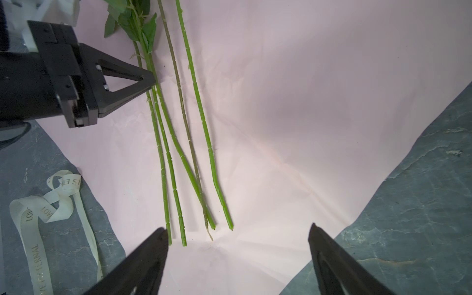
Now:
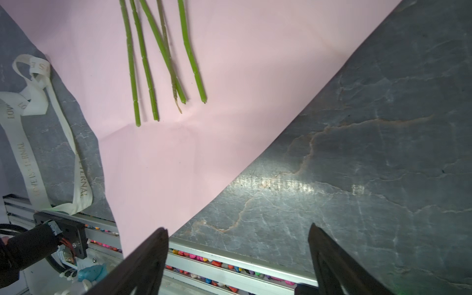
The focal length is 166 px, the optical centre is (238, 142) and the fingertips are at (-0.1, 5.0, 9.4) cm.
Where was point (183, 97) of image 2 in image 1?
[212, 223]
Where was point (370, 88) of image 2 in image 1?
[366, 234]
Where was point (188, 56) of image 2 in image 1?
[216, 190]
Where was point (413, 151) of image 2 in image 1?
[409, 287]
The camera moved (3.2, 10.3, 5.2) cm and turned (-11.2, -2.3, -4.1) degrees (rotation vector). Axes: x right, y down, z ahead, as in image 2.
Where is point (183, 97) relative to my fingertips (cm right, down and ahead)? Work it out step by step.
Same point in image 1: (212, 223)
Lens distortion: small, but non-square pixels can throw off triangulation
Depth by eye ≈ 18.7 cm
Right of the camera ≈ -6.2 cm
Down from the camera ≈ -4.7 cm
From the fingertips = (right, down, depth) - fingertips = (-6.2, -4.7, 18.7) - (-0.1, 5.0, 9.4) = (-6.1, -9.7, 9.3) cm
Between the fingers? no
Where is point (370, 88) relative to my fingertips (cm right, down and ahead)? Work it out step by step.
Same point in image 1: (366, 234)
Lens distortion: small, but non-square pixels can throw off triangulation
Depth by eye ≈ 12.8 cm
Right of the camera ≈ 10.2 cm
Down from the camera ≈ -3.9 cm
From the fingertips = (right, down, depth) - fingertips = (10.2, -3.9, 12.8) - (-0.1, 5.0, 9.4) = (10.3, -8.9, 3.4) cm
Between the fingers? no
